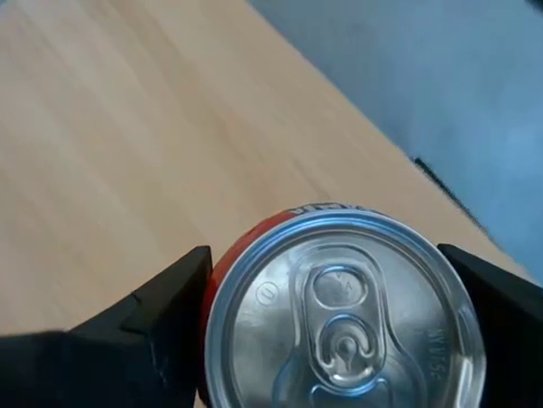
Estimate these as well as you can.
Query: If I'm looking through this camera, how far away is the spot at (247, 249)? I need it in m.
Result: 0.071 metres
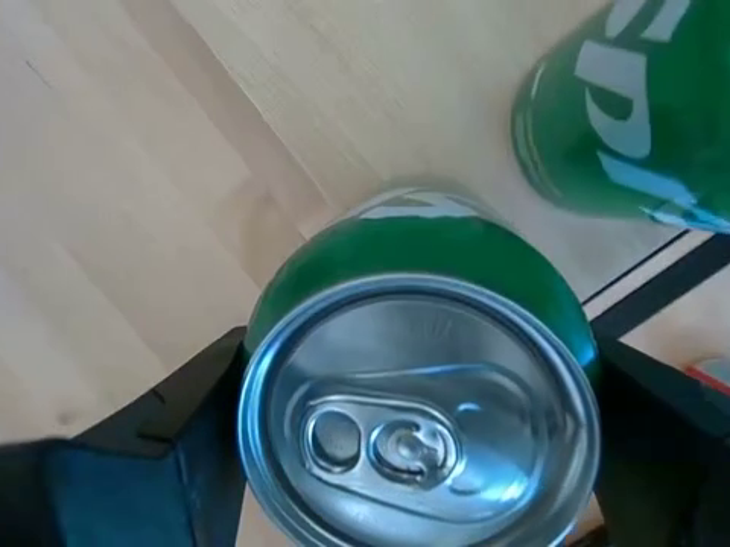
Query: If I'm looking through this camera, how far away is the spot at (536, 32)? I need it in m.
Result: 0.315 metres
